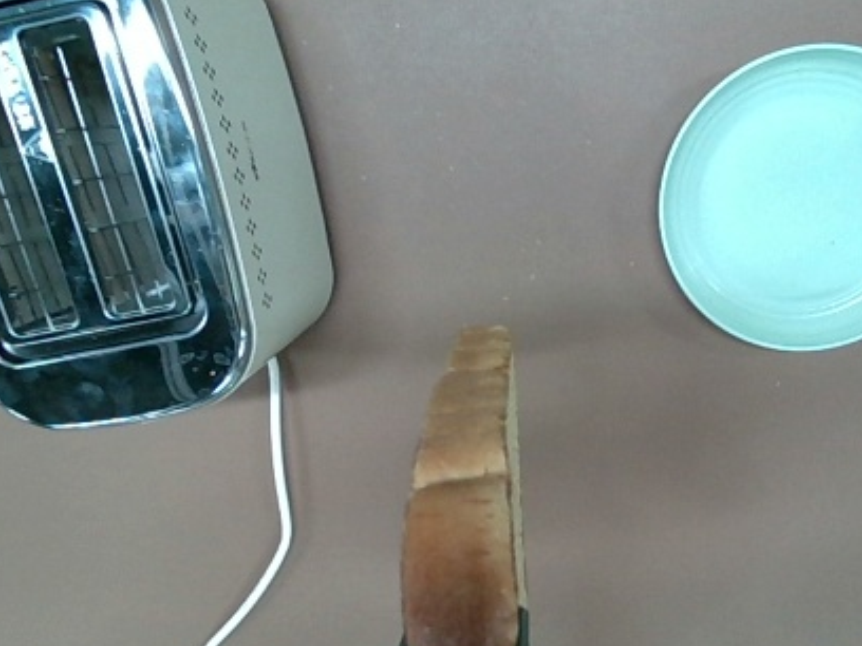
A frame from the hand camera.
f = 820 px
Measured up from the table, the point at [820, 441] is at 0 centimeters.
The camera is 57 centimeters above the table.
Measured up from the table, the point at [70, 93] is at 17 centimeters.
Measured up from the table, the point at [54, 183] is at 18 centimeters.
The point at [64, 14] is 19 centimeters above the table.
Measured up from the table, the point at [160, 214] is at 18 centimeters.
